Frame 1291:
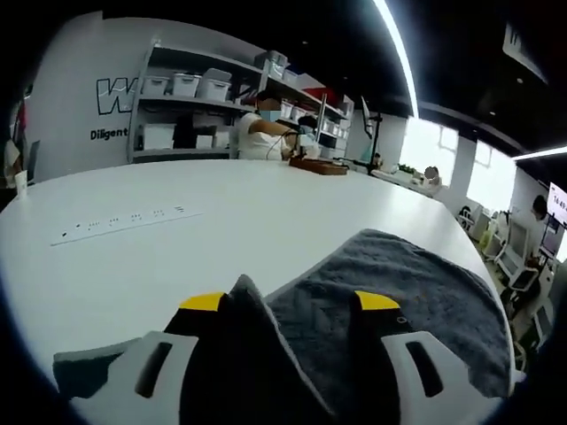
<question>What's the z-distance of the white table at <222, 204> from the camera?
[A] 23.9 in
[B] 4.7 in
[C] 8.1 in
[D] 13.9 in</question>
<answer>D</answer>
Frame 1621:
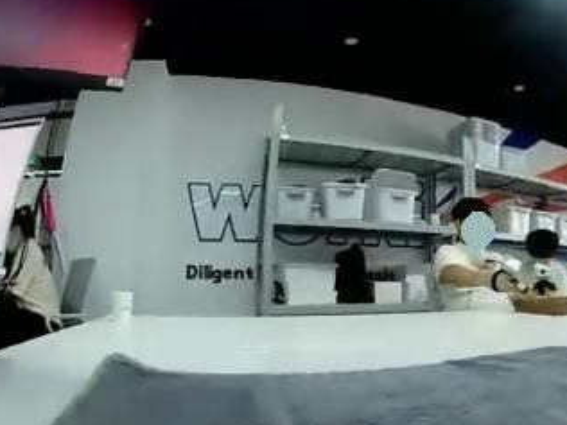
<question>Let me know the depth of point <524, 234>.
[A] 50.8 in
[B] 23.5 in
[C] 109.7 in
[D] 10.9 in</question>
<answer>C</answer>
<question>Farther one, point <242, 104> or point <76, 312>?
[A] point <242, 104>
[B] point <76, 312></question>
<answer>A</answer>
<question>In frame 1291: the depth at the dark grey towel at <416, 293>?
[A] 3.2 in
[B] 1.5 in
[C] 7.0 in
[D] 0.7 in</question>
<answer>C</answer>
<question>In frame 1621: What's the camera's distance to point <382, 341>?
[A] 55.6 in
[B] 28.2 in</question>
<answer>B</answer>
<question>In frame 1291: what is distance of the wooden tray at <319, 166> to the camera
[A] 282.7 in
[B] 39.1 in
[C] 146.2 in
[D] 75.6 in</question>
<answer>B</answer>
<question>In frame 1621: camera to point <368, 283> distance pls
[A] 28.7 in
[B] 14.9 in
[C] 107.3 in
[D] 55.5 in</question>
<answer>C</answer>
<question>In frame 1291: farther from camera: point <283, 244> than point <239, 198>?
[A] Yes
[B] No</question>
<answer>B</answer>
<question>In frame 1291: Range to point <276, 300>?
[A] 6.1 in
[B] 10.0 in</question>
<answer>A</answer>
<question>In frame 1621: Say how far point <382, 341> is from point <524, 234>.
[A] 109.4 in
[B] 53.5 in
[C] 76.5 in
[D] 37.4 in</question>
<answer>A</answer>
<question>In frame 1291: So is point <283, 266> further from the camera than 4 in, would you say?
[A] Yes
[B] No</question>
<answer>A</answer>
